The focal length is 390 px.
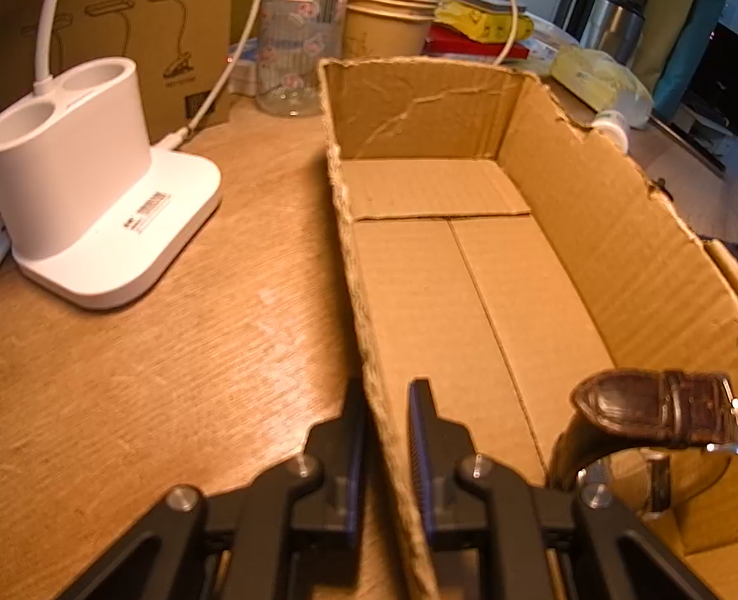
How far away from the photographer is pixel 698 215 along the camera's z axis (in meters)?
0.28

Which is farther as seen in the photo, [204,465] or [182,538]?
[204,465]

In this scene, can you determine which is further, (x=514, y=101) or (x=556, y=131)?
(x=514, y=101)

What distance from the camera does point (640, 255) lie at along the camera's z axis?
0.443 feet

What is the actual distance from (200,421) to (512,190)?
0.20m

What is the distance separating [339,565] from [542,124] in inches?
8.86

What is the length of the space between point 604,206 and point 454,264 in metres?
0.08

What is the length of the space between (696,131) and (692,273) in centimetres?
136.7

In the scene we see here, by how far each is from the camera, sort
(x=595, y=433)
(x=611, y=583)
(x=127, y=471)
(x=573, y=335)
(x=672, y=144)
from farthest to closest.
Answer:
(x=672, y=144) → (x=573, y=335) → (x=127, y=471) → (x=595, y=433) → (x=611, y=583)

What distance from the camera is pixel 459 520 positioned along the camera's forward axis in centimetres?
6.6

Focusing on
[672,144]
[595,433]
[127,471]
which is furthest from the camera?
[672,144]

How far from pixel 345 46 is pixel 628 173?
0.714 feet

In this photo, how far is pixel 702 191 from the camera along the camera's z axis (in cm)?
32.0

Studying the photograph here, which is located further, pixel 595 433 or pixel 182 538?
pixel 595 433

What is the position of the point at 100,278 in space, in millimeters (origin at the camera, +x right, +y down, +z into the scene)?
(-110, -9, 132)

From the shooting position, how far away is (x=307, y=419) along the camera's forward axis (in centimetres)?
12.6

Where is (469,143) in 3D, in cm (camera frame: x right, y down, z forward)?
(6.2, -9.7, 22.3)

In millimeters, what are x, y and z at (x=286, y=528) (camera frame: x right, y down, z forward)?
(-16, 43, 63)

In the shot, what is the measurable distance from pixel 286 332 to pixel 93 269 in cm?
8.9

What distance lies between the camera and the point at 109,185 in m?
0.15

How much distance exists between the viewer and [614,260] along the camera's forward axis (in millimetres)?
150

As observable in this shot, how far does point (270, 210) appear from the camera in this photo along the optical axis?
0.19 meters

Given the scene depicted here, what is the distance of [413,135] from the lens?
0.21 metres
